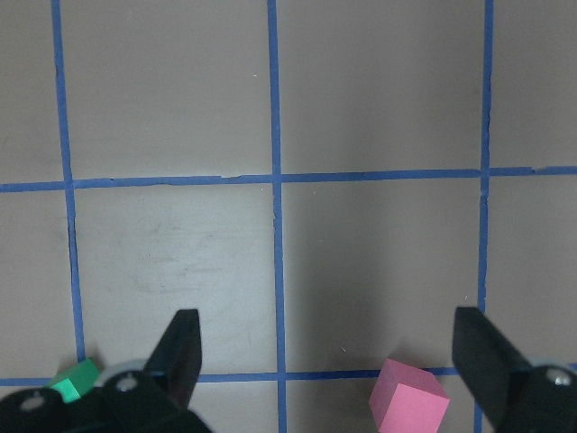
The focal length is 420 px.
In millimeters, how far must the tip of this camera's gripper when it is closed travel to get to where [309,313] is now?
345

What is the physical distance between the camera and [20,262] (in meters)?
0.486

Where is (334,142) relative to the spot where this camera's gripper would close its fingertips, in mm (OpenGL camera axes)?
(32, 120, -316)

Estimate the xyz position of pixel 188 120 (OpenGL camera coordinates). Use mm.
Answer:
(-120, 106, -471)

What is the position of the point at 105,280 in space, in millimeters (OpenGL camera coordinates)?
(-221, -75, -489)

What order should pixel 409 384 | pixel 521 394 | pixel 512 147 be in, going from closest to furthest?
pixel 521 394, pixel 409 384, pixel 512 147

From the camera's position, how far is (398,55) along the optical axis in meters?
0.467

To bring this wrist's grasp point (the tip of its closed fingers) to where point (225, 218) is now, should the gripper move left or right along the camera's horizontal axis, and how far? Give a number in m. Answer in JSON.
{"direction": "left", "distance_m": 0.092}

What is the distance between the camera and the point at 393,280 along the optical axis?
493mm

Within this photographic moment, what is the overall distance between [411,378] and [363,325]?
7.7cm

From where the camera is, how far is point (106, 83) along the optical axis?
466mm

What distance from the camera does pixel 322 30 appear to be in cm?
46.3

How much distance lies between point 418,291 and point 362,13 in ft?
1.050

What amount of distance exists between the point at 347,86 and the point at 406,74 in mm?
66

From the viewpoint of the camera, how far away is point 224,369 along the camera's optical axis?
1.646ft

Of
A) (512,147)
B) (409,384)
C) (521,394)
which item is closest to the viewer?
(521,394)

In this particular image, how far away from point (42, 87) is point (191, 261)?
25.4cm

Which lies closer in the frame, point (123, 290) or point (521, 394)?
point (521, 394)

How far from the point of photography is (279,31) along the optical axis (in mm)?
463

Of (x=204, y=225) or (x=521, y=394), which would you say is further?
(x=204, y=225)

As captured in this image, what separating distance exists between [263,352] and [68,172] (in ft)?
1.001

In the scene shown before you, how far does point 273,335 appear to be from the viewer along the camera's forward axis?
1.634 ft

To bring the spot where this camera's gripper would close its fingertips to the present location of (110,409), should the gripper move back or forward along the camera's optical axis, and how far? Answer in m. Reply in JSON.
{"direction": "back", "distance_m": 0.069}

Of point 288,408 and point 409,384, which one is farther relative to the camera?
point 288,408

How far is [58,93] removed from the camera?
467 millimetres

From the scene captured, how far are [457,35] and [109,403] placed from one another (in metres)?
0.495

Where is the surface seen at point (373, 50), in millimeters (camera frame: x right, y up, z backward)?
(86, 181, -466)
